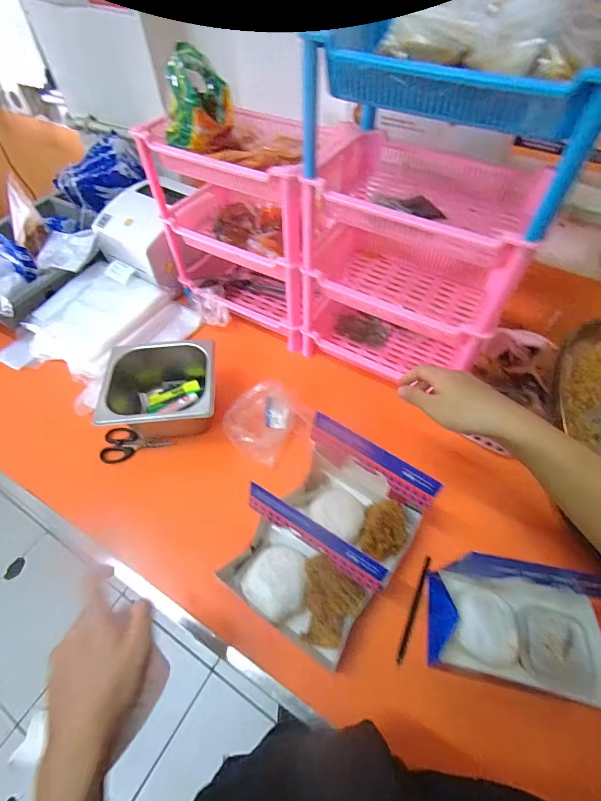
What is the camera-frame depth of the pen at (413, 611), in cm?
49.1
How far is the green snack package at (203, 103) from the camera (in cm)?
54.7
